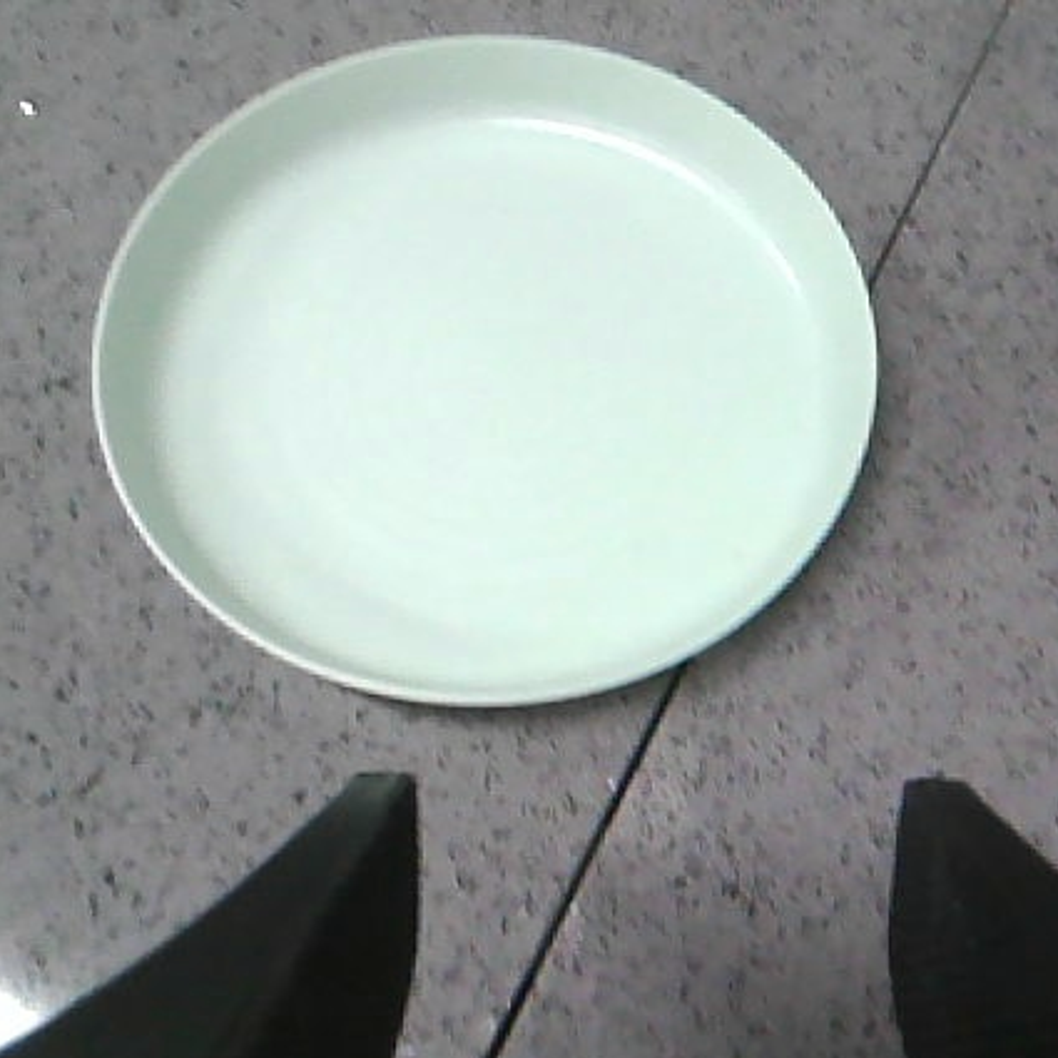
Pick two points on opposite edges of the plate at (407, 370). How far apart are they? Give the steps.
Actual size ≈ 17.9 cm
Opposite edges: (93, 370), (875, 370)
Size in pixels = 875 - 93 = 782 px
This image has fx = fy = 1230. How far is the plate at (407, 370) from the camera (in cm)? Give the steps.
Depth = focal length · actual size / size in pixels = 1230 · 17.9 / 782 = 28.2 cm
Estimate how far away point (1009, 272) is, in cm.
33.4
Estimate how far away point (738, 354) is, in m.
0.312
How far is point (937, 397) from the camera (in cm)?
31.5
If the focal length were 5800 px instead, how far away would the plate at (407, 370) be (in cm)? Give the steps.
Depth = focal length · actual size / size in pixels = 5800 · 17.9 / 782 = 132.8 cm
